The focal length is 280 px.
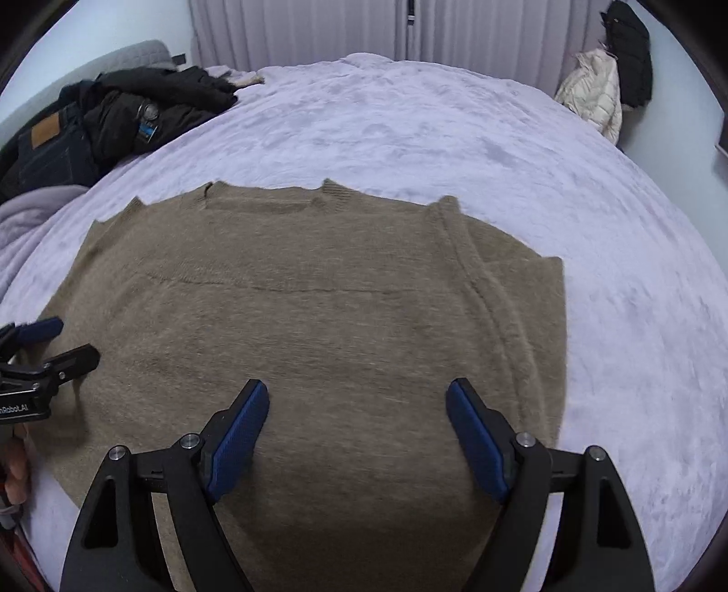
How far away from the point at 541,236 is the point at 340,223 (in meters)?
0.16

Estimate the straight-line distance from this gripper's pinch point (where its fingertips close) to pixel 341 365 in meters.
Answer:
0.02

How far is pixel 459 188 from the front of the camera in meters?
0.22

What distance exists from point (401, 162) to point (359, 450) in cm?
25.7

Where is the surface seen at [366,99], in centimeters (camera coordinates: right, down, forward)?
(1.8, -39.8, 41.8)

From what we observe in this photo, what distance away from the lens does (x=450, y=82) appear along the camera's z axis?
51.8 centimetres

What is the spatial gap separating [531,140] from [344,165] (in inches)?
11.36

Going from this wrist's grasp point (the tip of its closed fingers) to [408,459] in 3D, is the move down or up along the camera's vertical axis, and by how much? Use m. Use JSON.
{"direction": "down", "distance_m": 0.019}

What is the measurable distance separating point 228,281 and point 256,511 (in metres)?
0.13

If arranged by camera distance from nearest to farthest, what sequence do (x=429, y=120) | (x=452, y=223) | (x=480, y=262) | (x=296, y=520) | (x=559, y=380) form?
(x=296, y=520) → (x=559, y=380) → (x=480, y=262) → (x=452, y=223) → (x=429, y=120)

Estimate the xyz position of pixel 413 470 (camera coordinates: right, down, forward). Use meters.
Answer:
(0.021, 0.059, 0.090)

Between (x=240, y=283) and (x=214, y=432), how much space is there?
10.3cm

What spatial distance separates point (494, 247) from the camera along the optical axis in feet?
0.54

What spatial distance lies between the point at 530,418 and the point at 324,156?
295 mm

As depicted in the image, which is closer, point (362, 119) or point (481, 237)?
point (481, 237)

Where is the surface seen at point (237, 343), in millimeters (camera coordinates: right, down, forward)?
(-60, 16, 132)

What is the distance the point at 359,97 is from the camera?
16.80 inches

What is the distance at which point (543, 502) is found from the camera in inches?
1.69

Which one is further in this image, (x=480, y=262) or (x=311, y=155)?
(x=311, y=155)

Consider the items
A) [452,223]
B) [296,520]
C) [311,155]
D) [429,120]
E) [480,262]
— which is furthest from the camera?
[429,120]

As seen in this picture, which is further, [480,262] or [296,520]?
[480,262]

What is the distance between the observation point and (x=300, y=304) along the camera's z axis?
14.6 cm

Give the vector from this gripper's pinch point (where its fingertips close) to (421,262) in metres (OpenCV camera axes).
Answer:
(0.037, -0.065, 0.031)

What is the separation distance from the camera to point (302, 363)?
124 millimetres

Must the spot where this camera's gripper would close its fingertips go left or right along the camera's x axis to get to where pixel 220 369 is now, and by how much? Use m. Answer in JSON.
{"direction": "left", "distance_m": 0.067}

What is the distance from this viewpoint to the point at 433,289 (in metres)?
0.15

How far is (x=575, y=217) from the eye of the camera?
0.647 feet
